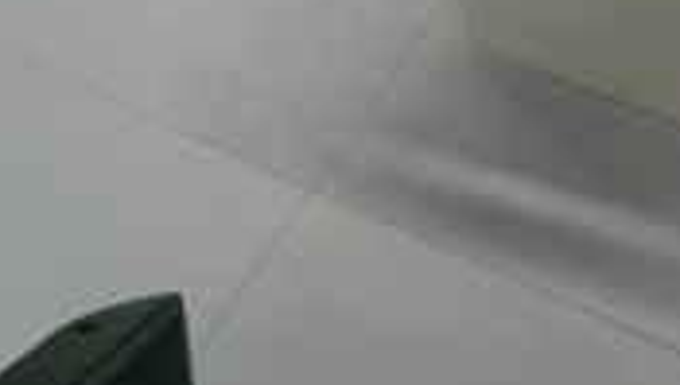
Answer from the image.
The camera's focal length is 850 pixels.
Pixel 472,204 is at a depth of 183 millimeters.
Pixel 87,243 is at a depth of 205 millimeters.
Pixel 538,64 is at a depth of 187 millimeters.
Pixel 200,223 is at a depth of 199 millimeters.
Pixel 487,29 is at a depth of 188 millimeters.
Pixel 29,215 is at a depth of 213 millimeters.
